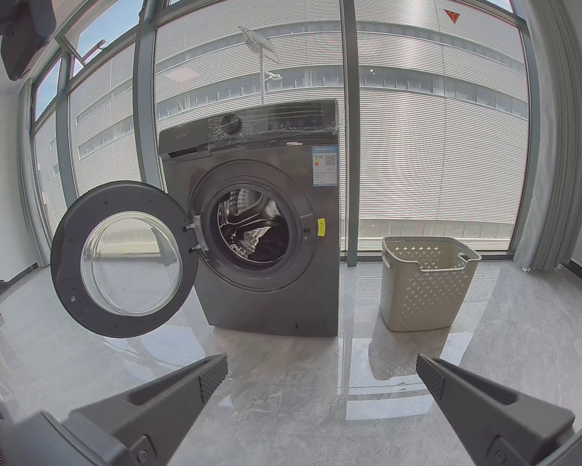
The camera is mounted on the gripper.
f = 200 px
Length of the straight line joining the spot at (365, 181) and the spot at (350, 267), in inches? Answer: 22.6 inches
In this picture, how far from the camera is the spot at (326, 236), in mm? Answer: 603 millimeters
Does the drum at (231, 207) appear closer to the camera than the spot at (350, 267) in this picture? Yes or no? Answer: Yes
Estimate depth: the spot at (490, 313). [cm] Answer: 67.8 centimeters
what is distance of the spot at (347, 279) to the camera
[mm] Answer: 1172 millimeters
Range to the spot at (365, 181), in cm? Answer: 121.6 centimeters
